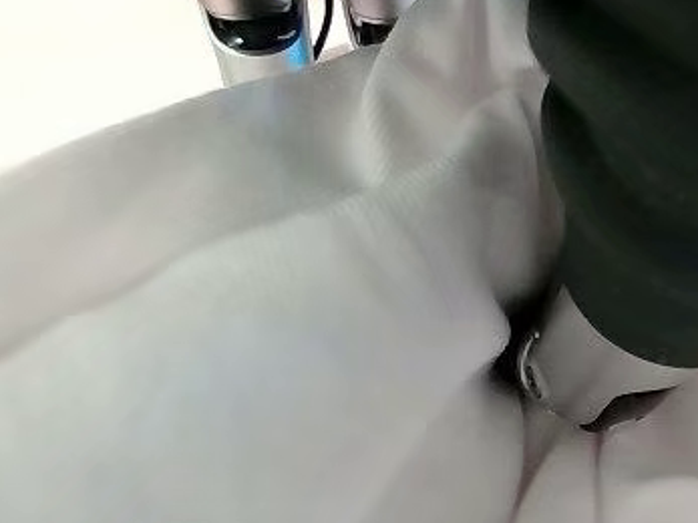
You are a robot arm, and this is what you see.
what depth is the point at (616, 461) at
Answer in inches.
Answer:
3.3 in, roughly.
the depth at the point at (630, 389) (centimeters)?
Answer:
Its depth is about 8.0 cm.
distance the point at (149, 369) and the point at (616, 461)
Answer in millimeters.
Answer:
Around 74 mm, point to point.
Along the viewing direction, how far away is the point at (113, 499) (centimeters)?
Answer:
About 10.1 cm.
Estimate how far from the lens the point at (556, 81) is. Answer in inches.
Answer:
Roughly 2.4 in.
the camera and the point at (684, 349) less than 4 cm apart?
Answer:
no
